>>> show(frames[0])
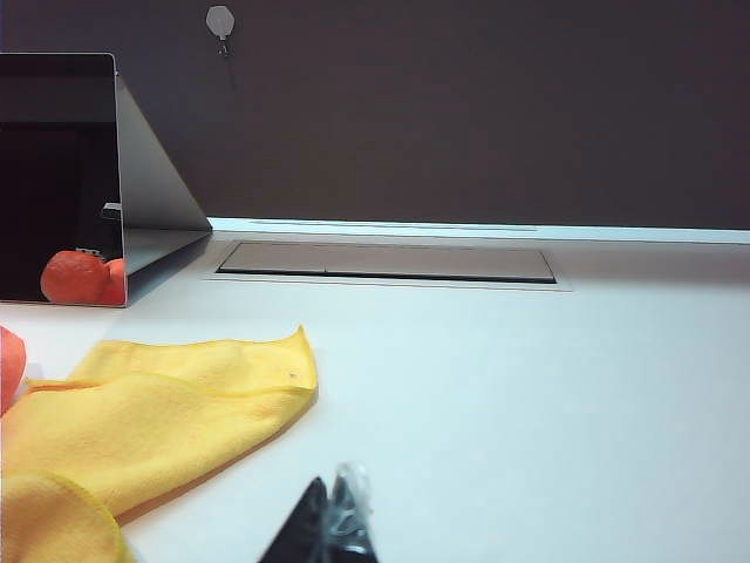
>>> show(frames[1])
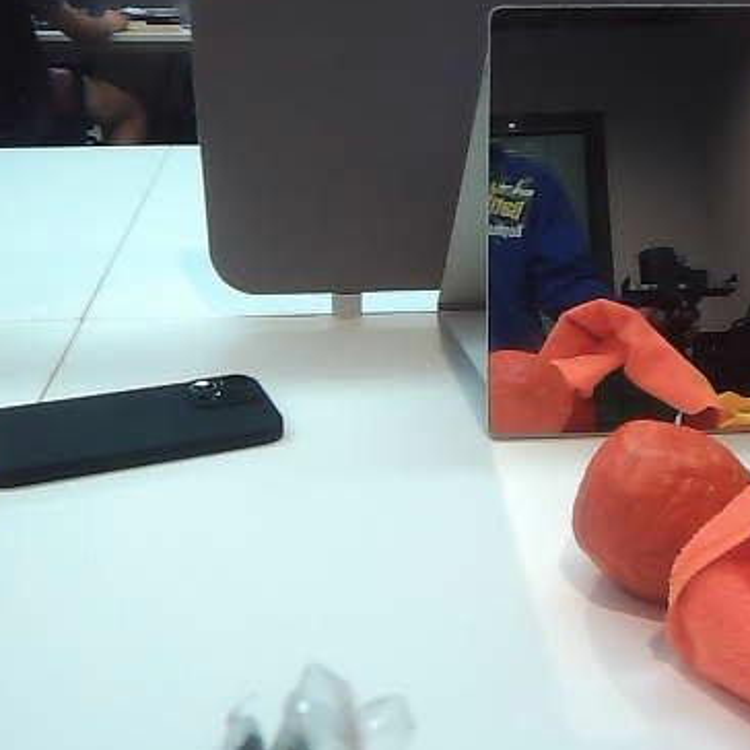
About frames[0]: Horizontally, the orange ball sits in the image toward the left.
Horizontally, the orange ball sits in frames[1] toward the right.
